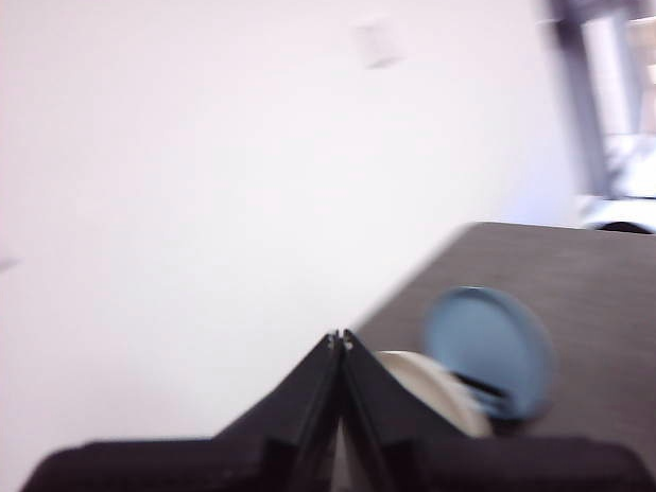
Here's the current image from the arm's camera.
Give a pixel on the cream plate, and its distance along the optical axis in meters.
(443, 391), 0.580 m
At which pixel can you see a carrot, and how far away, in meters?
Not found.
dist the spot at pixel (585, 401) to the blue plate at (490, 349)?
Around 0.151 m.
